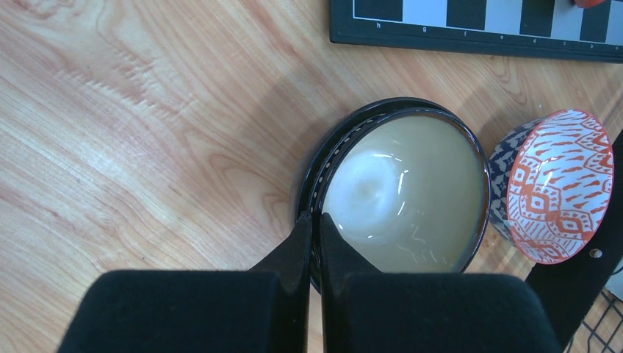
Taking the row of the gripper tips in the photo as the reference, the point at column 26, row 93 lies above it.
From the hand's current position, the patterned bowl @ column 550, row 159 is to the right.
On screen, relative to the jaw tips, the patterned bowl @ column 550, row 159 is higher.
